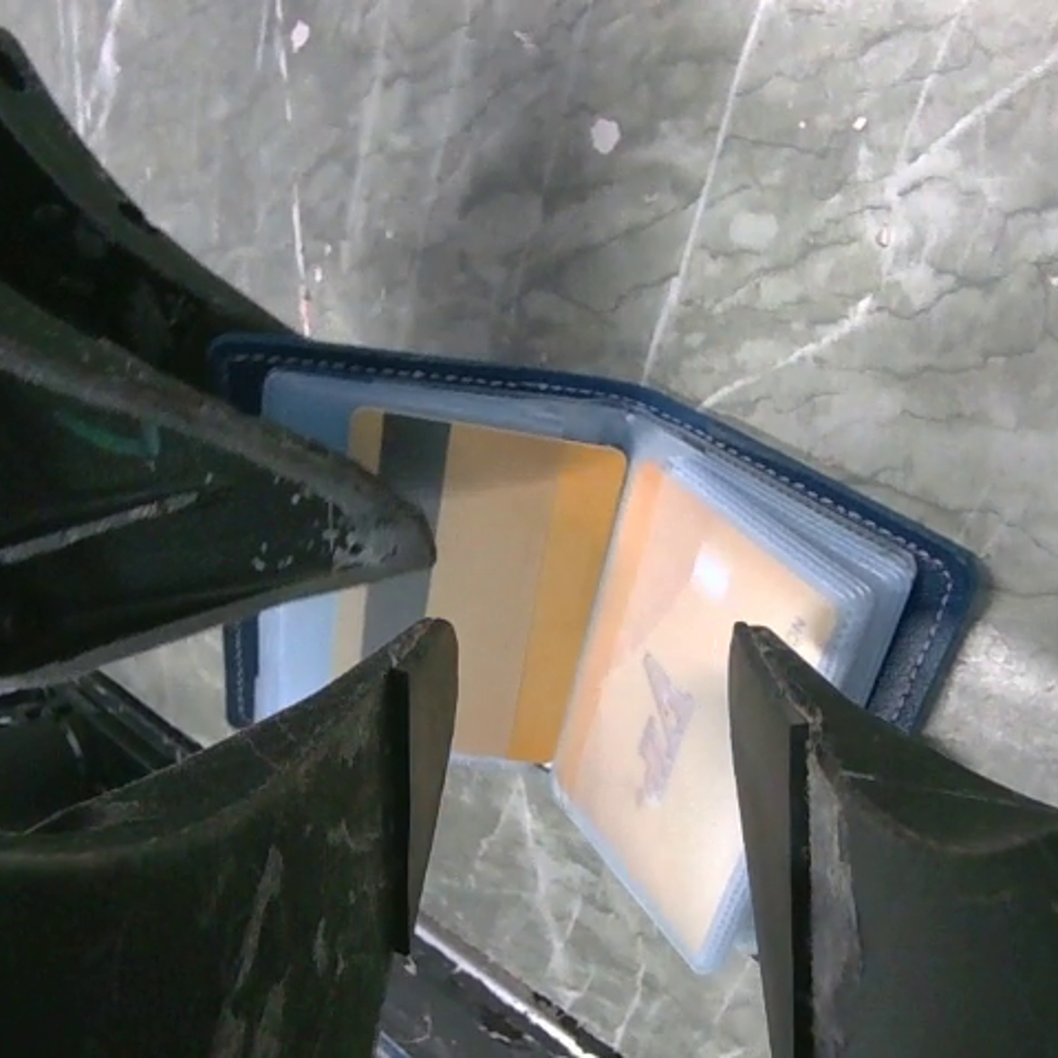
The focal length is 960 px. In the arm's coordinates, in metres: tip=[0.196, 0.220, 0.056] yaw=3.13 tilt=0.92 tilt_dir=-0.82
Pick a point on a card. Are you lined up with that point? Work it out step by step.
Card: pixel (697, 583)
Where the gripper would land, going straight down: (731, 589)
Gap right in the image ≈ -0.009 m
Gap up in the image ≈ 0.000 m
Image right, in the arm's axes = (cos(yaw), sin(yaw)) = (cos(3.13), sin(3.13)) = (-1.000, 0.012)
Image up, in the arm's axes = (-sin(yaw), cos(yaw)) = (-0.012, -1.000)
Move = gap right · image right + gap up · image up = -0.009 · (-1.000, 0.012) + 0.000 · (-0.012, -1.000) = (0.009, 0.000) m
Goal = tip + move = (0.196, 0.220) + (0.009, 0.000) = (0.205, 0.220) m
Distance to move = √(0.009² + 0.000²) = 0.009 m
Lined up (within 0.02 m)? 0.009 < 0.02, so yes
